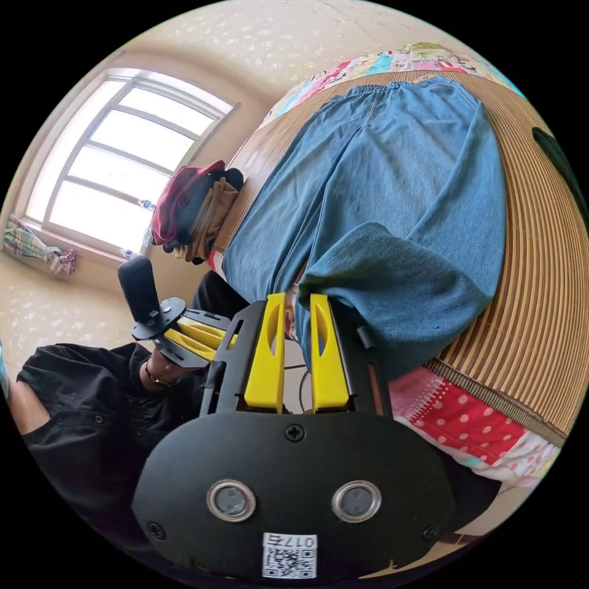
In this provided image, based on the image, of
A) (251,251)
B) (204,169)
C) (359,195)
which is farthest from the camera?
(204,169)

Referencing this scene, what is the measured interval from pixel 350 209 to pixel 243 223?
0.905ft

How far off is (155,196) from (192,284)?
0.919 metres

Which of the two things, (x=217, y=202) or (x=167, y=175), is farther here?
(x=167, y=175)

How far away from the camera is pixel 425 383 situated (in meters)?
0.103

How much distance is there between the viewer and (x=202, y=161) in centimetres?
108.0

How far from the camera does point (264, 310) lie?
0.100 meters

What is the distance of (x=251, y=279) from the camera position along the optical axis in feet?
0.936

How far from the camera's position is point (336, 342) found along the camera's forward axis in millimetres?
82

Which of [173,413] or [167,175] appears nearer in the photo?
[173,413]

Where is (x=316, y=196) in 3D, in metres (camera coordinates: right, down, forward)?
(0.030, -0.146, 0.216)

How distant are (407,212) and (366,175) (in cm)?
8.2

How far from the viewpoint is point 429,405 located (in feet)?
0.322

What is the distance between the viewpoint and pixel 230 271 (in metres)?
0.370

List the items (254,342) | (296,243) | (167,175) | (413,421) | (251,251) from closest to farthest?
1. (254,342)
2. (413,421)
3. (296,243)
4. (251,251)
5. (167,175)

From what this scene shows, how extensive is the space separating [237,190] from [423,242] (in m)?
0.610

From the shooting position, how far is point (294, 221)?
0.779 ft

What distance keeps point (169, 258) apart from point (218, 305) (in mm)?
1211

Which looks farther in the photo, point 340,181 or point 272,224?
point 272,224

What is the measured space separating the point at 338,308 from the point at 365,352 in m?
0.034

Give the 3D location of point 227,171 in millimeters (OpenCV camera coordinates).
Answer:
(-229, -436, 459)

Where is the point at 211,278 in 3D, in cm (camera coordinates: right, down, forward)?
(-27.4, -7.3, 52.2)

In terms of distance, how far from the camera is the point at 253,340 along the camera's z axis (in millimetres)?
81
